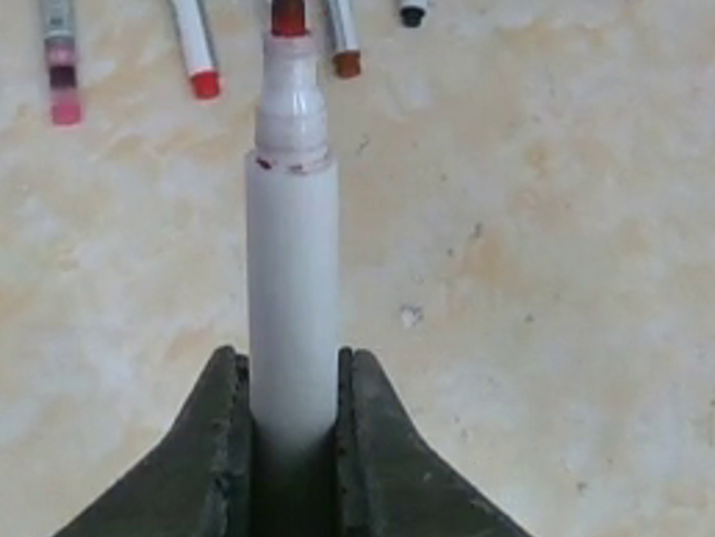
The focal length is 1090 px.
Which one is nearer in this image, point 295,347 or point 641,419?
point 295,347

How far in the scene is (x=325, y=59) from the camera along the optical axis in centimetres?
39.6

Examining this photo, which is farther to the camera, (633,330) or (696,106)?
(696,106)

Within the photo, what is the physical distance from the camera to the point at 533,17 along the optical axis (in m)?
0.432

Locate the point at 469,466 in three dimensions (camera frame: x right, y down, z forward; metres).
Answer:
(0.039, 0.070, 0.388)

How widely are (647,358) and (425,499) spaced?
13.54 inches

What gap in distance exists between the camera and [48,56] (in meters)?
0.354

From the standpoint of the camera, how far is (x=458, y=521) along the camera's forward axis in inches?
3.50

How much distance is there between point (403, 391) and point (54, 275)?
0.127m

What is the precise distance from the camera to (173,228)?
366 mm

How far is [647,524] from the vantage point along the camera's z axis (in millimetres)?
409

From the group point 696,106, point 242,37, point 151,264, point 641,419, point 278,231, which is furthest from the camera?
point 696,106

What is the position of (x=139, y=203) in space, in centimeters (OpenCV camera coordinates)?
(-7.4, -2.2, 36.3)

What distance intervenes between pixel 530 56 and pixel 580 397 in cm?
13.3

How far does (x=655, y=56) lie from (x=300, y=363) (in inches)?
14.78

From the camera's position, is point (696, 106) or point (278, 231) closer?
point (278, 231)

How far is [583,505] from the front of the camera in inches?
15.78

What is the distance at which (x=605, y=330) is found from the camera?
1.368ft

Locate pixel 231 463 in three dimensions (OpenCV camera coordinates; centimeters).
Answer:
(-1.2, 1.9, 10.3)

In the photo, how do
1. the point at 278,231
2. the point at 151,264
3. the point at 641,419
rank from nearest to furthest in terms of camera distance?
the point at 278,231, the point at 151,264, the point at 641,419

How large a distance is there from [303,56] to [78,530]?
0.045 meters

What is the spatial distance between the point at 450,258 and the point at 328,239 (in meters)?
0.297

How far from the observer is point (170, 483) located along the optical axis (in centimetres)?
9.7
